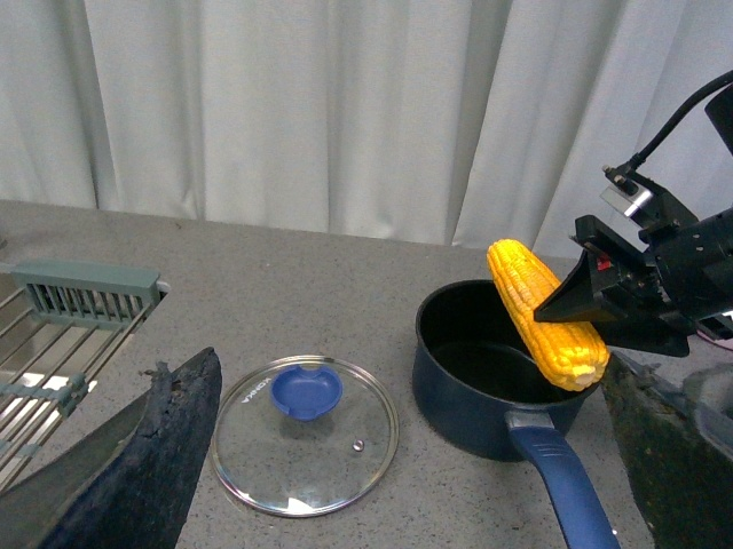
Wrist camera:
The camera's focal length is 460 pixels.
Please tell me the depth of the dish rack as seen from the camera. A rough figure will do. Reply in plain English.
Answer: It's roughly 62 cm from the lens.
